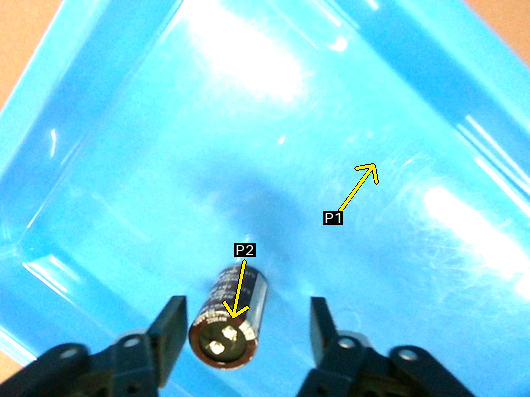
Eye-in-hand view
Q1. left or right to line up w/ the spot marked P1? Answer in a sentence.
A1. In this image, the spot marked P1 sits on the gripper's right.

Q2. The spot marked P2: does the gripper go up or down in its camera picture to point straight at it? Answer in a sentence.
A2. In this camera frame, the fingers aim at the spot marked P2 once they move up.

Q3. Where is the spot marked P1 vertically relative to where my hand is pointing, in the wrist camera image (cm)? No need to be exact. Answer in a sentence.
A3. From the hand camera's perspective, the spot marked P1 is offset from the gripper centerline by 8 centimeters up.

